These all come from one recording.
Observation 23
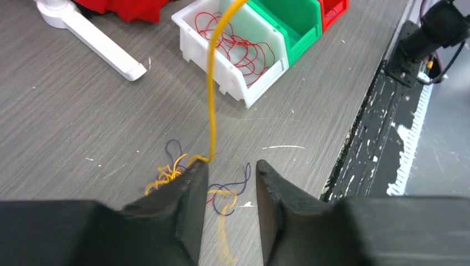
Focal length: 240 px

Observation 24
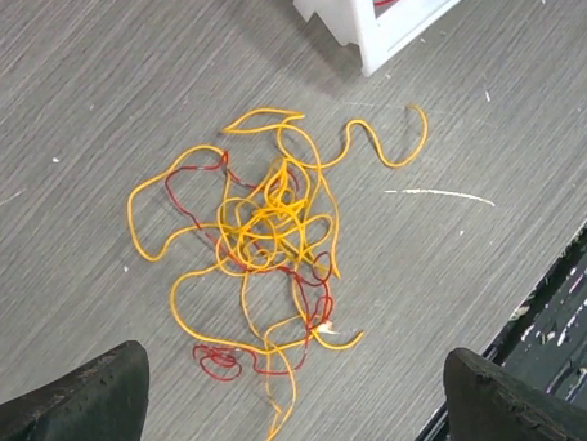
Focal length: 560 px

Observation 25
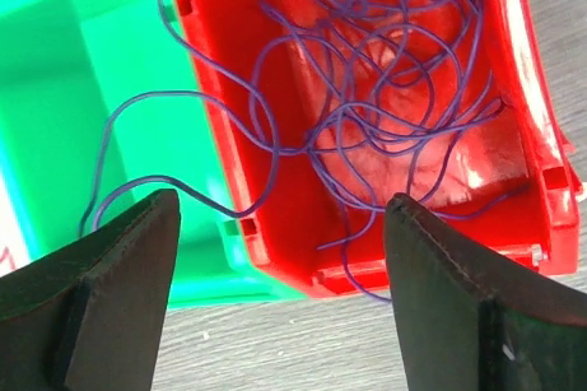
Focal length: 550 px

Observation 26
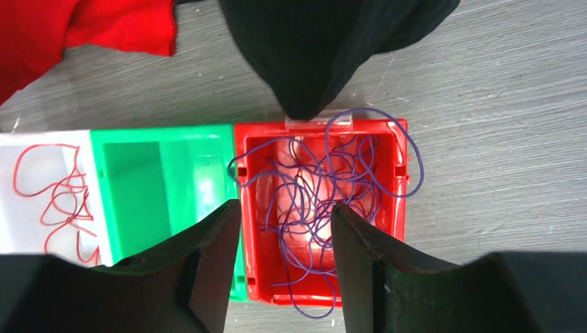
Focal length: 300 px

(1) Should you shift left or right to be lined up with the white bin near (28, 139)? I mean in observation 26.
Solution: Left.
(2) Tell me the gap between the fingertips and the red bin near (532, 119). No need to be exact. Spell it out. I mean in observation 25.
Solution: Nine centimetres.
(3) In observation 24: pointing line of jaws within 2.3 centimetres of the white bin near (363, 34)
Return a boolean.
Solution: False
